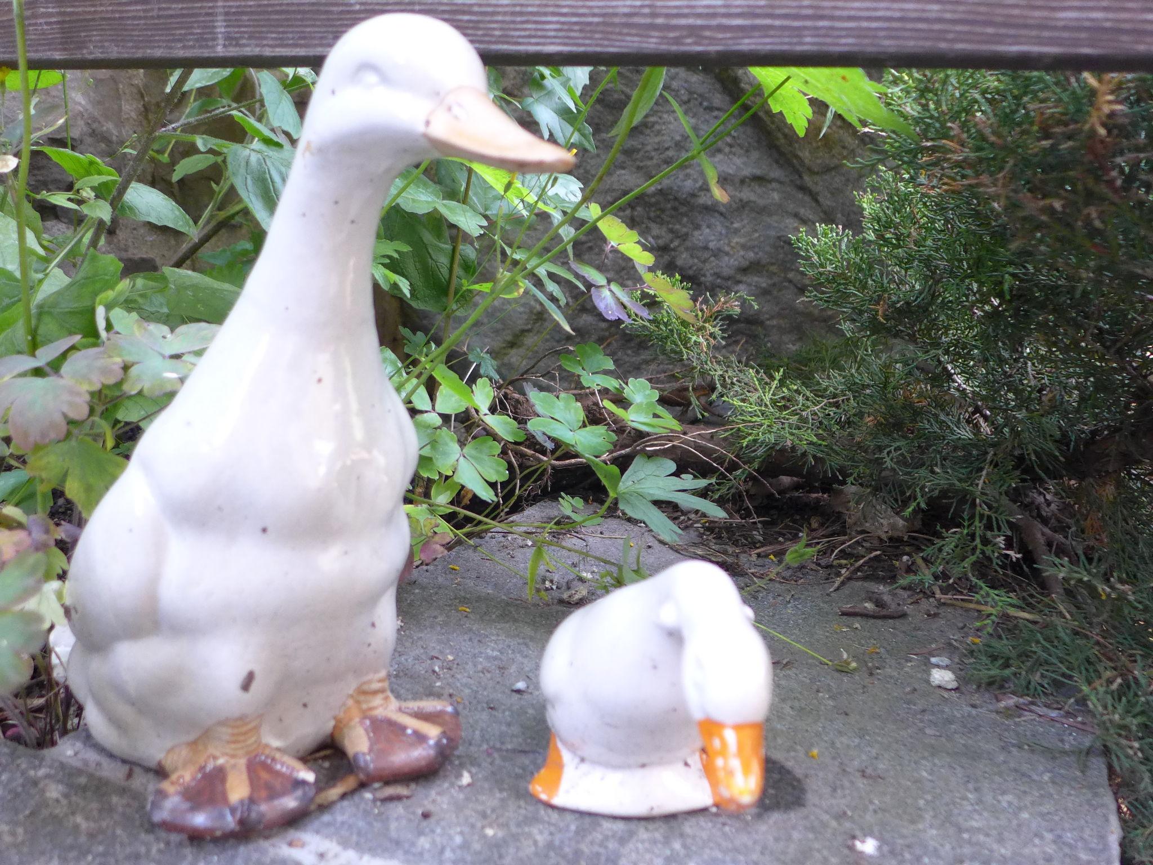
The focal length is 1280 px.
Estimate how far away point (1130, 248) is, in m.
0.664
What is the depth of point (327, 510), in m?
0.531
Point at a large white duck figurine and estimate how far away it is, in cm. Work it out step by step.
Position in the image: (286, 481)
Edge pixels: (188, 833), (413, 19)
Apparent size = √((413 − 188)² + (833 − 19)²) = 845 px
Real size ≈ 35.0 cm
Distance from the camera = focal length × real size ÷ apparent size = 1280 × 35.0 ÷ 845 = 53.0 cm
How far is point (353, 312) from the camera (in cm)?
53.7
